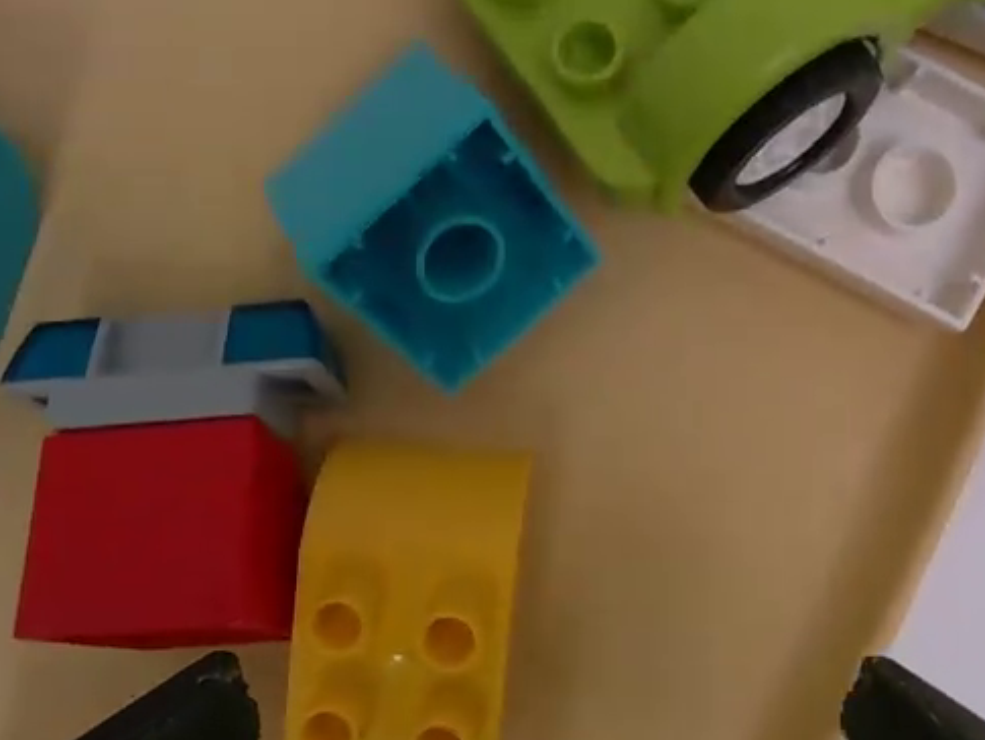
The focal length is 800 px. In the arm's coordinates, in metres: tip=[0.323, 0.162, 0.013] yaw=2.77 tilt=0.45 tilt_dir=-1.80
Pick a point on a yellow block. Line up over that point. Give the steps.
Yellow block: at (407, 671)
Where the gripper would land: (561, 613)
Gap right in the picture ≈ -0.021 m
Gap up in the picture ≈ -0.004 m
Picture right, in the arm's axes = (cos(yaw), sin(yaw)) = (cos(2.77), sin(2.77)) = (-0.932, 0.363)
Picture up, in the arm's axes = (-sin(yaw), cos(yaw)) = (-0.363, -0.932)
Move = gap right × picture right + gap up × picture up = -0.021 × (-0.932, 0.363) + (-0.004) × (-0.363, -0.932) = (0.021, -0.004) m
New position = tip + move = (0.323, 0.162) + (0.021, -0.004) = (0.344, 0.158) m
Length of the move = √(0.021² + (-0.004)²) = 0.021 m
Lined up already (within 0.02 m)? 0.021 ≥ 0.02, so no
